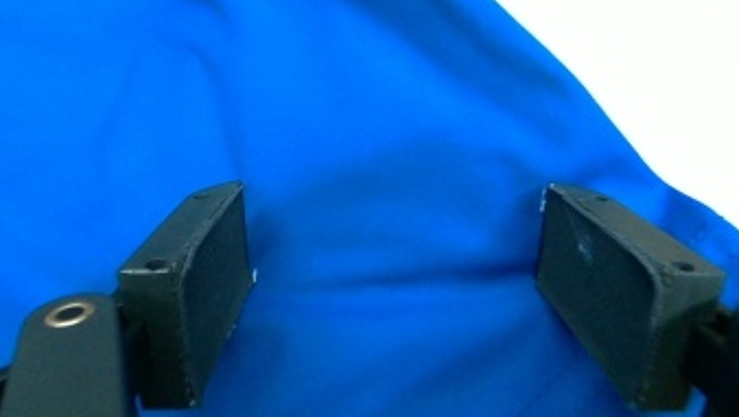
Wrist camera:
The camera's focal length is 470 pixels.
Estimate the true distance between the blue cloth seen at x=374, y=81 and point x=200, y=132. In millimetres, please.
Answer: 43
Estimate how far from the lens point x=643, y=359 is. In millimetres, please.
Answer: 71
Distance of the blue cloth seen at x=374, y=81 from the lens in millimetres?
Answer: 110
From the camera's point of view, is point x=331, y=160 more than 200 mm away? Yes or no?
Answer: no
